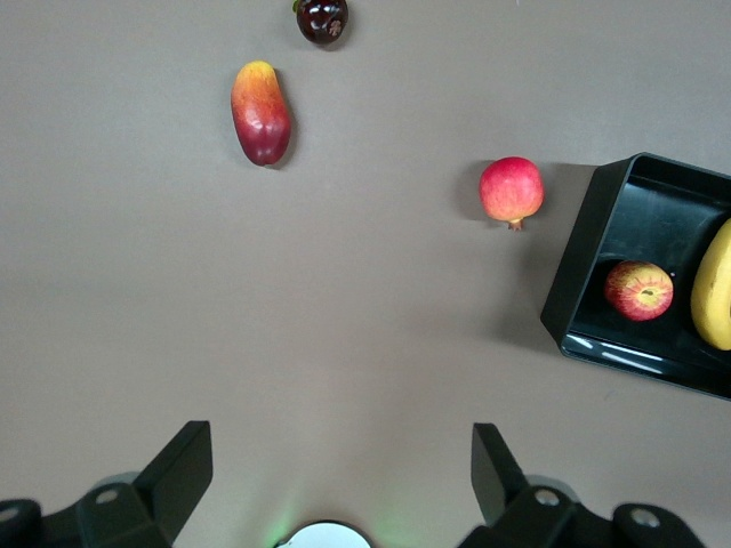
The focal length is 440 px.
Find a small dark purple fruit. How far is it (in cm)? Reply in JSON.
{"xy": [321, 17], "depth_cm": 50.0}
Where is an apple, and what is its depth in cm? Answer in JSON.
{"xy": [637, 288], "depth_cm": 53.5}
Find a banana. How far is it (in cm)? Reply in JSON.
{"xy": [712, 285], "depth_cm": 55.6}
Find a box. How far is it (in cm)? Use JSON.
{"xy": [653, 208], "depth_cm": 57.8}
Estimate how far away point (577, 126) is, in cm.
56.0
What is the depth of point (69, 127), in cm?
58.8
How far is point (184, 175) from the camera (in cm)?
59.7
